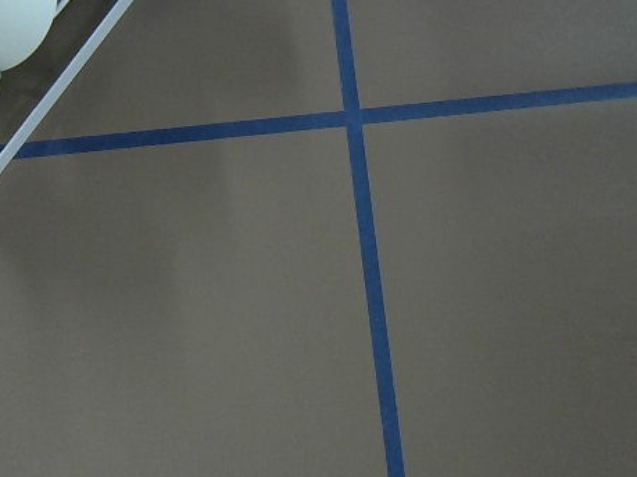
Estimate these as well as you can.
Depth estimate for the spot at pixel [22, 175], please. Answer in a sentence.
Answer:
The depth of the spot at pixel [22, 175] is 38.4 cm.
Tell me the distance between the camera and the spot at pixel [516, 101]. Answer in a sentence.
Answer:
The camera sees the spot at pixel [516, 101] at a depth of 41.1 cm.
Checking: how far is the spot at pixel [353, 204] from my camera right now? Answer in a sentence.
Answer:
Judging by eye, the spot at pixel [353, 204] is 39.8 cm from the camera.
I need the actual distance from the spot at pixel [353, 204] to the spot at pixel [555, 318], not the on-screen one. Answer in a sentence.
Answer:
The straight-line distance between the spot at pixel [353, 204] and the spot at pixel [555, 318] is 14.0 cm.
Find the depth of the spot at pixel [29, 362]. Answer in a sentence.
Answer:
The spot at pixel [29, 362] has a depth from the camera of 37.6 cm.
